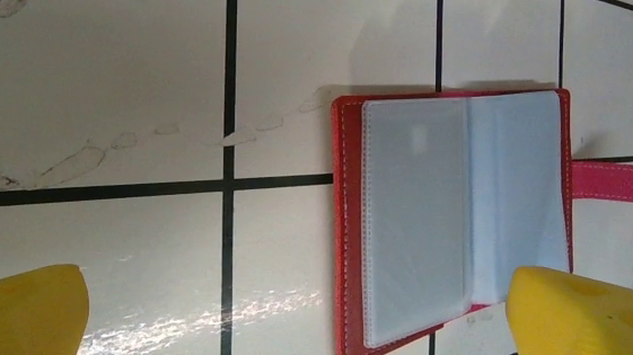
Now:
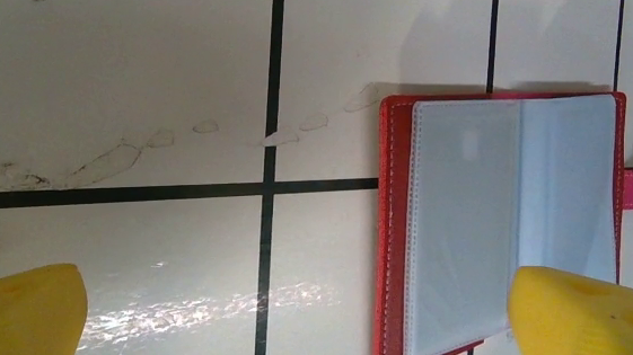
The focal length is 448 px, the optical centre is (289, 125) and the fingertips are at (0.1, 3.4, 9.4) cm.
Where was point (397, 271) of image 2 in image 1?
[355, 260]
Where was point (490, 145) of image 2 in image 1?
[439, 141]
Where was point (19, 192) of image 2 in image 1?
out of view
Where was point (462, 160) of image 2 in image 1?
[412, 155]
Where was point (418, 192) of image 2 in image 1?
[370, 185]
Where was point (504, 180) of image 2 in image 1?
[455, 173]
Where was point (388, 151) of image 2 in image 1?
[340, 148]
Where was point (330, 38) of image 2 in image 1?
[282, 45]
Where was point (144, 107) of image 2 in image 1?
[108, 112]
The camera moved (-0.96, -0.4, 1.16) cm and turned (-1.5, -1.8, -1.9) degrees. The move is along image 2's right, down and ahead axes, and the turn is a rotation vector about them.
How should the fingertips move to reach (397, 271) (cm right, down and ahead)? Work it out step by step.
Same point in image 1: (355, 260)
Lens distortion: small
Corrected for the turn = (355, 260) rotated by (1.5, 1.8, 1.9) degrees = (365, 250)
Parallax in x = 365 − 397 = -32 px
Pixels from centre = 365 − 289 = 76 px
Depth = (focal length × move right − pixels from centre × move ahead) ÷ parallax = (448 × (-0.96) − 76 × 1.16) ÷ (-32) = (-430.08 − 88.16) ÷ (-32) = -518.24 ÷ (-32) = 16.2 cm
Right of the camera = (x − centre x) × depth ÷ focal length = (397 − 289) × 16.2 ÷ 448 = 3.9 cm
Down from the camera = (y − centre y) × depth ÷ focal length = (271 − 125) × 16.2 ÷ 448 = 5.3 cm
From the fingertips = (right, down, depth) − fingertips = (3.9, 5.3, 16.2) − (0.1, 3.4, 9.4) = (3.8, 1.9, 6.8) cm
Would the fingertips close on that exact spot? no
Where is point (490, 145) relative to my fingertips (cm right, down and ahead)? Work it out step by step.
Same point in image 1: (439, 141)
Lens distortion: small
Corrected for the turn = (439, 141) rotated by (1.5, 1.8, 1.9) degrees = (454, 135)
Parallax in x = 454 − 490 = -36 px
Pixels from centre = 454 − 289 = 165 px
Depth = (focal length × move right − pixels from centre × move ahead) ÷ parallax = (448 × (-0.96) − 165 × 1.16) ÷ (-36) = (-430.08 − 191.4) ÷ (-36) = -621.48 ÷ (-36) = 17.3 cm
Right of the camera = (x − centre x) × depth ÷ focal length = (490 − 289) × 17.3 ÷ 448 = 7.8 cm
Down from the camera = (y − centre y) × depth ÷ focal length = (145 − 125) × 17.3 ÷ 448 = 0.8 cm
From the fingertips = (right, down, depth) − fingertips = (7.8, 0.8, 17.3) − (0.1, 3.4, 9.4) = (7.7, -2.6, 7.9) cm
Would the fingertips close on that exact spot? no
